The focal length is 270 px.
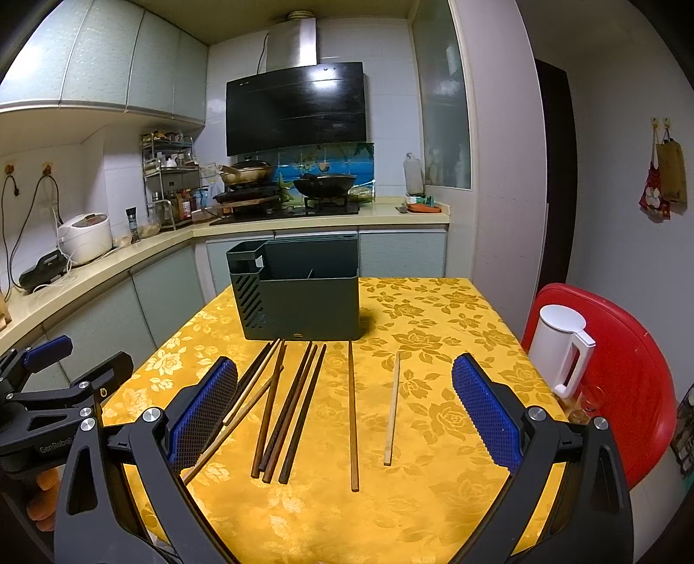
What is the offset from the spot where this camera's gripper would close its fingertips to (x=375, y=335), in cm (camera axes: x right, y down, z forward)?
(5.2, 5.1, 32.9)

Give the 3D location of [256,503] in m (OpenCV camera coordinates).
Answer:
(-0.083, 0.206, 0.179)

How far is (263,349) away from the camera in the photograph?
1.386 feet

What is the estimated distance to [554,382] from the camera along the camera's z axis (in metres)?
0.47

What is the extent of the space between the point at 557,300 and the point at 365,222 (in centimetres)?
78.3

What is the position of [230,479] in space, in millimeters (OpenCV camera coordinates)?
(-117, 199, 201)

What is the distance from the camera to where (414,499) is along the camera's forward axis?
0.595ft

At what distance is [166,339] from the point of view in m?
0.94

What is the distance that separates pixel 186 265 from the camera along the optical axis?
1.11 meters

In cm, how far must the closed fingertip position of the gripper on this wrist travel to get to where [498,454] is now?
8.4

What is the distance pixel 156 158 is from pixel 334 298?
4.627 ft

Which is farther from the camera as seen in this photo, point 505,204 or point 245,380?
point 505,204

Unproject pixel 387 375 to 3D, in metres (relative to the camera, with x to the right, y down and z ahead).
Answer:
(0.060, 0.127, 0.358)

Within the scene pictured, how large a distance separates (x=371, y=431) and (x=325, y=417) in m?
0.06

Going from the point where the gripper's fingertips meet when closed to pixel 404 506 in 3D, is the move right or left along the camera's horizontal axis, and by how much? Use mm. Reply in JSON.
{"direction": "right", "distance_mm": 54}

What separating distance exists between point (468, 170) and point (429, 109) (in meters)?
0.65

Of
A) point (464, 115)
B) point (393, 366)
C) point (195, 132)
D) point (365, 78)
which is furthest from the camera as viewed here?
point (195, 132)

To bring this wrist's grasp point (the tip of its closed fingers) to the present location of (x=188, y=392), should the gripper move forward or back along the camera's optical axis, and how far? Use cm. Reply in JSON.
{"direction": "back", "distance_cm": 5.2}

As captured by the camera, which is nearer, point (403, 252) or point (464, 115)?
point (464, 115)

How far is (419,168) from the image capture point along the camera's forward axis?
4.539 feet

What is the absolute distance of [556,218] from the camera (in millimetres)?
1448

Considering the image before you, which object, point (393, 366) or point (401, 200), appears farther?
point (401, 200)

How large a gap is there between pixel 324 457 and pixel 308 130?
1523 mm

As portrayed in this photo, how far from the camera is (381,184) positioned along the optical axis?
1543 mm

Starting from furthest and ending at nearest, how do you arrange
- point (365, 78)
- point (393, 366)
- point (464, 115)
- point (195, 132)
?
point (195, 132) > point (365, 78) > point (464, 115) > point (393, 366)

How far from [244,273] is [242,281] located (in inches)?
0.58

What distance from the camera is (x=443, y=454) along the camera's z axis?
0.23 meters
